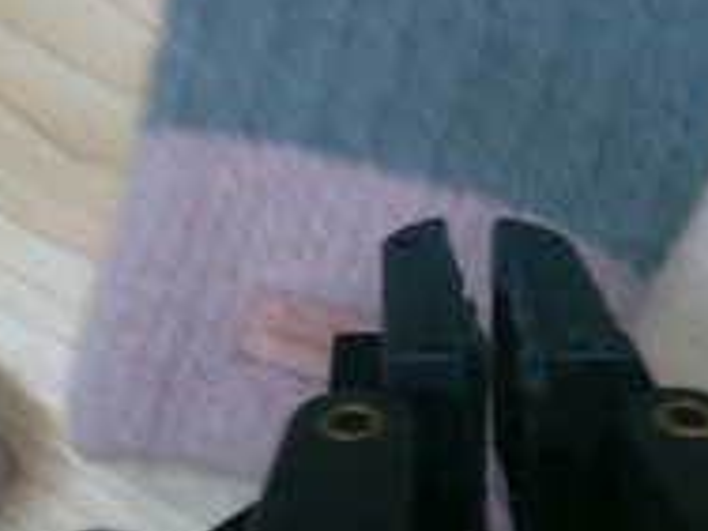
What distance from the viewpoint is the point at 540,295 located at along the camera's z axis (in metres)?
0.084

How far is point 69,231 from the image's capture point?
0.150 m

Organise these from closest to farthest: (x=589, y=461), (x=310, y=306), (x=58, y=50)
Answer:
1. (x=589, y=461)
2. (x=310, y=306)
3. (x=58, y=50)

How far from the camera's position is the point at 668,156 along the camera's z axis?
5.33 inches

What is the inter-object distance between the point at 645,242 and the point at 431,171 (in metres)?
0.038

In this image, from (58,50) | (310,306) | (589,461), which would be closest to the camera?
(589,461)

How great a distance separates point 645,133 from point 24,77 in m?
0.114

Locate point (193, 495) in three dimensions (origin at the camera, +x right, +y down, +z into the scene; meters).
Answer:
(-0.027, 0.038, 0.141)

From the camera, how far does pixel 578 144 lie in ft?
0.446

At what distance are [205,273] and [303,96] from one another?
36 millimetres

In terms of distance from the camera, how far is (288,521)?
0.059m

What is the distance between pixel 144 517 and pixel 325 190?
63 mm

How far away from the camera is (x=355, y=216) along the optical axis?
0.142 m

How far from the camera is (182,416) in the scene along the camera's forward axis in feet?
0.468

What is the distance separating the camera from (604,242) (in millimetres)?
136

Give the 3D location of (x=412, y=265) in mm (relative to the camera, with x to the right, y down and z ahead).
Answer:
(7, 0, 93)

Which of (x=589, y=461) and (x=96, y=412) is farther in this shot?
(x=96, y=412)

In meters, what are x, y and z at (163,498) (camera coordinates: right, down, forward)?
(-0.032, 0.039, 0.142)

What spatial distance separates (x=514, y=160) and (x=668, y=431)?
3.05 inches

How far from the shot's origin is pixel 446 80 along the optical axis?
139 mm

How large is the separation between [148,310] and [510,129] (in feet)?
0.230

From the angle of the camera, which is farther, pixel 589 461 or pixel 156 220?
pixel 156 220
